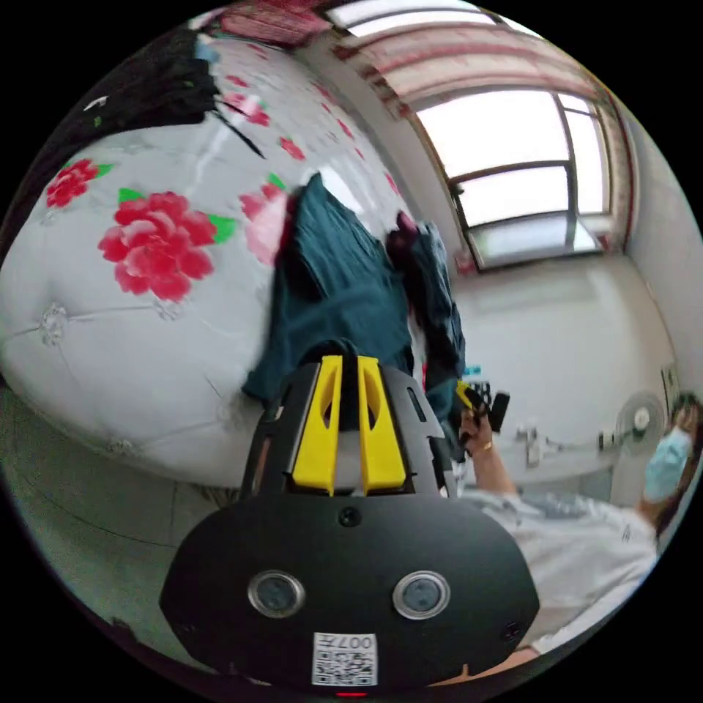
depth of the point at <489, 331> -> approximately 175.6 centimetres
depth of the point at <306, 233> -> approximately 29.9 centimetres
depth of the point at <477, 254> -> approximately 175.7 centimetres
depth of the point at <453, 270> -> approximately 211.1 centimetres
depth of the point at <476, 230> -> approximately 180.5 centimetres
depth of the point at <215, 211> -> approximately 18.7 centimetres
